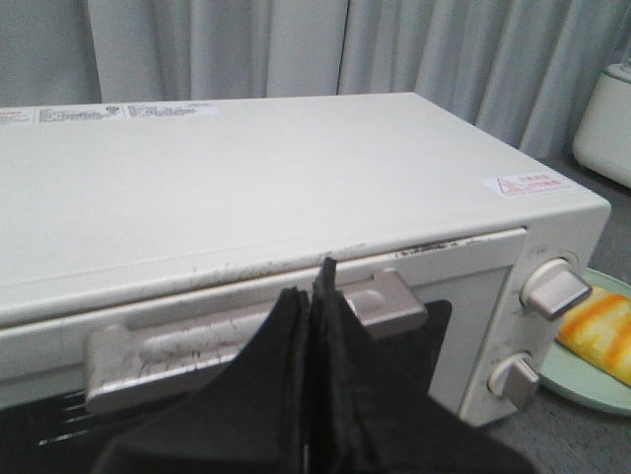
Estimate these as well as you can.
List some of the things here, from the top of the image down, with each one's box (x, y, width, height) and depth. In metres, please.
gray curtain: [0, 0, 630, 157], 0.737 m
white toaster oven: [0, 94, 609, 331], 0.202 m
light green plate: [540, 269, 91, 147], 0.433 m
yellow bread: [557, 286, 74, 99], 0.433 m

